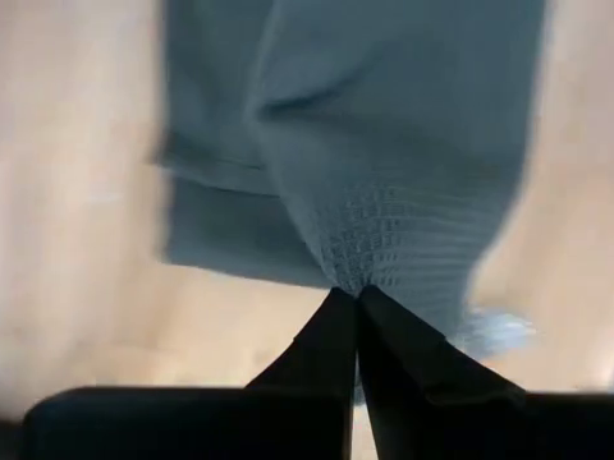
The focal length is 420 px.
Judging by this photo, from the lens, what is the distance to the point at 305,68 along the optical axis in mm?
223

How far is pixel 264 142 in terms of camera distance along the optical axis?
0.752 ft

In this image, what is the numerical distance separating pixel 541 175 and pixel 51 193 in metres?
0.291

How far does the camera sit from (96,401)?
0.035m

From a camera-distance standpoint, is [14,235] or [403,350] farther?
[14,235]

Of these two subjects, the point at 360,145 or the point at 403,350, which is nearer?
the point at 403,350

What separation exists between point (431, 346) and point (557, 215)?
22.1 cm

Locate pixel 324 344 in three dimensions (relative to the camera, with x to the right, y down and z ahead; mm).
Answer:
(3, 20, 71)

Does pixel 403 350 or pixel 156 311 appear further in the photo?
pixel 156 311

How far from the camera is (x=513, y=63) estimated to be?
0.232 m

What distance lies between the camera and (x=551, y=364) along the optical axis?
0.861 feet

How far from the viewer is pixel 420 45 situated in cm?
22.8

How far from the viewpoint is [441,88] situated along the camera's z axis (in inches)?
9.15

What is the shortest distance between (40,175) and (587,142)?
323mm

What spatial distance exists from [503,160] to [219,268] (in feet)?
0.589

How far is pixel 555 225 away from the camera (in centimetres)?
24.9

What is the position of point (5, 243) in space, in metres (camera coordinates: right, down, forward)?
(-0.185, 0.008, 0.250)
